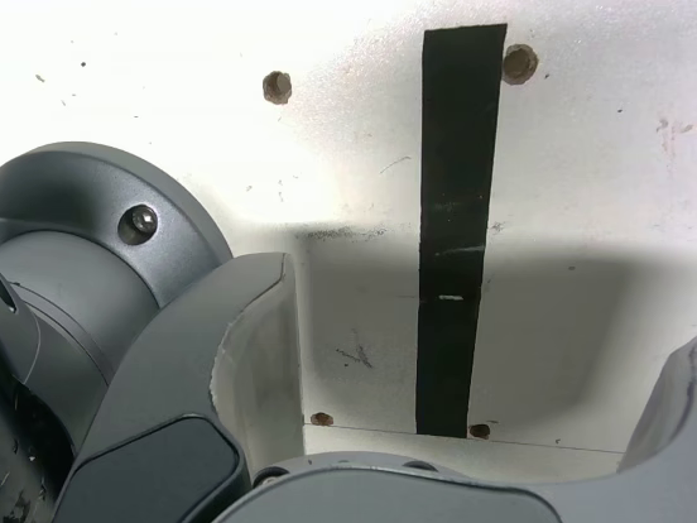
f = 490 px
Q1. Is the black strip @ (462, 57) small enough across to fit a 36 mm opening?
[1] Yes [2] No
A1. 1

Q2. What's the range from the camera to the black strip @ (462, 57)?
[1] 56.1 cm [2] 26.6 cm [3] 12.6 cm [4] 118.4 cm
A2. 3

